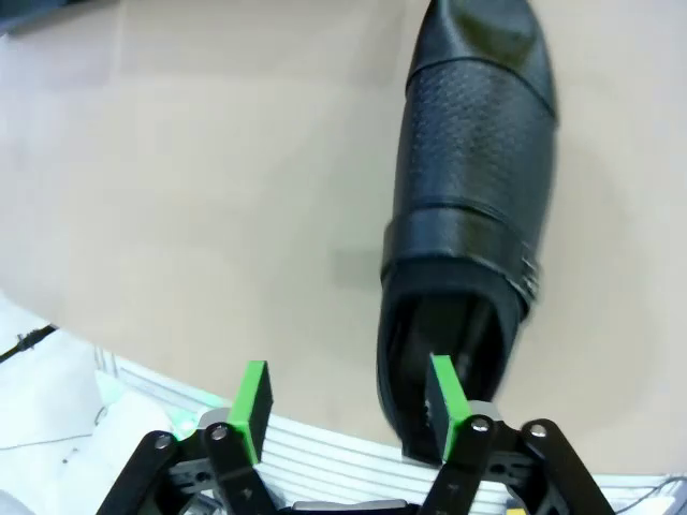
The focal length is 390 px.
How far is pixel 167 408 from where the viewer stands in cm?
57.9

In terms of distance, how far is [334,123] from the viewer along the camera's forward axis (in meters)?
0.235

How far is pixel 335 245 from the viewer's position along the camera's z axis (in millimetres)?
264

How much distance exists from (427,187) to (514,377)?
18.4cm

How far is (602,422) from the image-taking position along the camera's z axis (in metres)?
0.261

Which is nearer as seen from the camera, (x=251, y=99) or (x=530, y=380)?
(x=251, y=99)

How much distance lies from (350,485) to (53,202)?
22.01 inches

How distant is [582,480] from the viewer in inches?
3.04

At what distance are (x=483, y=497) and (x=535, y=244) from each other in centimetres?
49.7

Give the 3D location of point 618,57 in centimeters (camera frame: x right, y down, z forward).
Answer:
(16.8, -12.7, 17.3)

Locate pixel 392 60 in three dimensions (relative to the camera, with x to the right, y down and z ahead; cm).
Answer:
(2.8, -12.2, 21.2)

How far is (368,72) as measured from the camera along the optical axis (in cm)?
21.8

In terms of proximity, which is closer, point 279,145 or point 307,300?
point 279,145

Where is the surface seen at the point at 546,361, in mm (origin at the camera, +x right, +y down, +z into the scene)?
(148, 71, 256)

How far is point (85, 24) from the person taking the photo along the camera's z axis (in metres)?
0.245

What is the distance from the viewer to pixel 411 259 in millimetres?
154

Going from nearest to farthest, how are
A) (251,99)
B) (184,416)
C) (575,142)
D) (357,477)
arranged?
(575,142) < (251,99) < (357,477) < (184,416)

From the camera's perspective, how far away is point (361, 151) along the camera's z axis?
238 millimetres

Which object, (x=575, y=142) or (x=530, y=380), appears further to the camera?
(x=530, y=380)

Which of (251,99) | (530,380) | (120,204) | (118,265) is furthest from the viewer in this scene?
(118,265)

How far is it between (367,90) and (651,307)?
25.0 centimetres

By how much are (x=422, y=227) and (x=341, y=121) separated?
0.114 meters

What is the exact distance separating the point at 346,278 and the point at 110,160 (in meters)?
0.226
